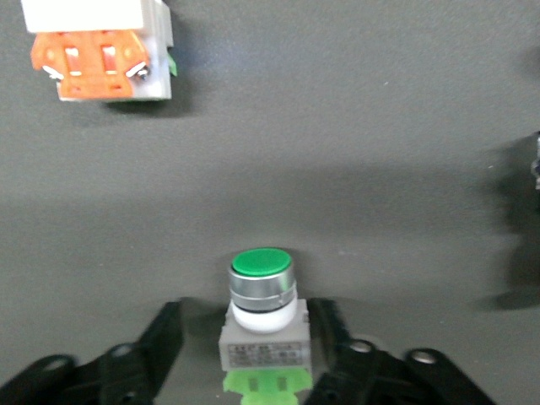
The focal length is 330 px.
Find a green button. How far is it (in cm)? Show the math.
Location: (263, 261)
Edge pixels: (232, 262), (291, 262)
Size in pixels = 291 - 232 = 59 px
Actual size ≈ 2.5 cm
Distance from the camera = focal length * actual size / size in pixels = 330 * 2.5 / 59 = 14.0 cm
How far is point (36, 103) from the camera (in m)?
0.135
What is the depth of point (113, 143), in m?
0.139
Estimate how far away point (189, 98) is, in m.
0.133
